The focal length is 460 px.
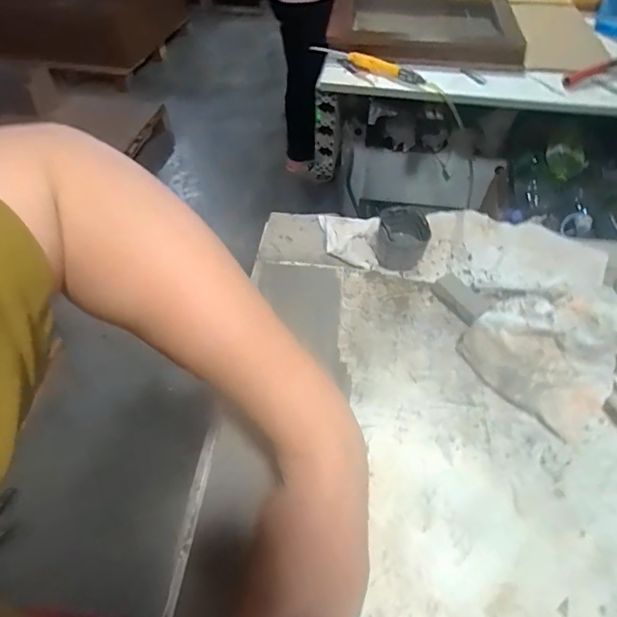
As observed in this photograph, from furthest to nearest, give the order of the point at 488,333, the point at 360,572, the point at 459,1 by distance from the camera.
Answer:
the point at 459,1
the point at 488,333
the point at 360,572

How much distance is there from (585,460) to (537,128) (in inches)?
48.95

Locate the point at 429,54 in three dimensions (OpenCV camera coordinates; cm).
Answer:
(30.0, -63.2, 113.1)

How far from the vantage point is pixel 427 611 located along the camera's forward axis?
14.93 inches

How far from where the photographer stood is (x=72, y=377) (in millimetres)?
1775

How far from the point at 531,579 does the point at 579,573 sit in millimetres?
45

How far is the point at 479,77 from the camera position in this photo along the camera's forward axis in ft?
3.579

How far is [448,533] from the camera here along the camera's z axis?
1.375ft

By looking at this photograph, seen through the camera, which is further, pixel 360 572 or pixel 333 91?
pixel 333 91

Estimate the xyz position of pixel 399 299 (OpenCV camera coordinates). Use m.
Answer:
(0.120, -0.012, 0.601)

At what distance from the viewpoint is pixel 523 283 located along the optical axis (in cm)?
61.8

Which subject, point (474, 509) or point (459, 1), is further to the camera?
point (459, 1)

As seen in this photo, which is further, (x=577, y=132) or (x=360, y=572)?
(x=577, y=132)

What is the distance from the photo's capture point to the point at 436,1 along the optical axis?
52.10 inches

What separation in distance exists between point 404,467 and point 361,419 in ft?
0.214

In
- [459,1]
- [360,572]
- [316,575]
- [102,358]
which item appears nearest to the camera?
[316,575]

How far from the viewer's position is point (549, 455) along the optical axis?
1.536 feet

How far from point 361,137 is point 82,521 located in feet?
4.558

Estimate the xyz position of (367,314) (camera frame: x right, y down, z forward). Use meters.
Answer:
(0.076, 0.008, 0.585)

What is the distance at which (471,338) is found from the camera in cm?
51.1

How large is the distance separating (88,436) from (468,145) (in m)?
1.472

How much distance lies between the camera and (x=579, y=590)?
39.3cm

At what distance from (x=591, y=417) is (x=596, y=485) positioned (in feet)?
0.248
